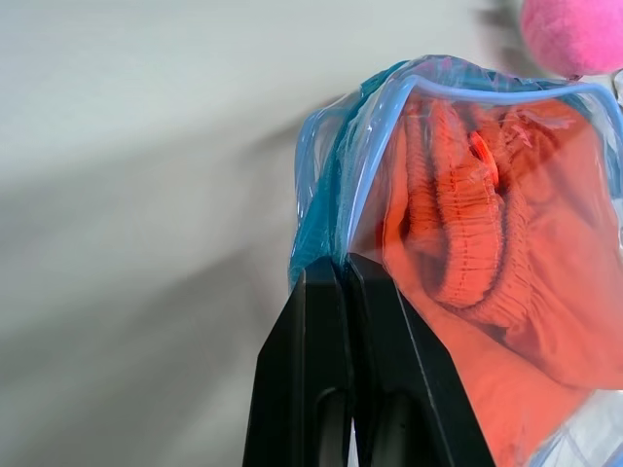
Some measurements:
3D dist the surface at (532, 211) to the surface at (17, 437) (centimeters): 18.5
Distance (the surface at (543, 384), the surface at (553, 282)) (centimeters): 3.8
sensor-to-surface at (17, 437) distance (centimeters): 10.2
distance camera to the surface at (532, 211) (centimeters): 15.2
